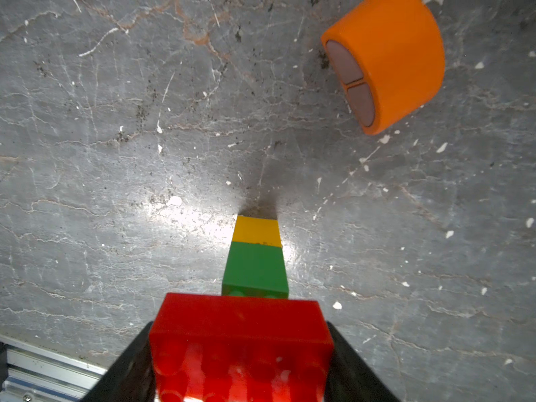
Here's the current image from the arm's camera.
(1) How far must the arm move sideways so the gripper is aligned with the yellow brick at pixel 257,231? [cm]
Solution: right: 0.9
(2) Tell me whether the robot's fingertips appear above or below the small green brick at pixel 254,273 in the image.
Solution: below
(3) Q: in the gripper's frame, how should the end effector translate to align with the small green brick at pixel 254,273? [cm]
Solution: right: 0.6; up: 0.8
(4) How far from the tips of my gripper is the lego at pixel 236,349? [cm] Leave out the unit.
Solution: 1.8
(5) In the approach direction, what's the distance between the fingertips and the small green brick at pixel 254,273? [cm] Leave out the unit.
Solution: 2.4
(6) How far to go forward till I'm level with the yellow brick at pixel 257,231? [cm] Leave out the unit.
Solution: 6.5
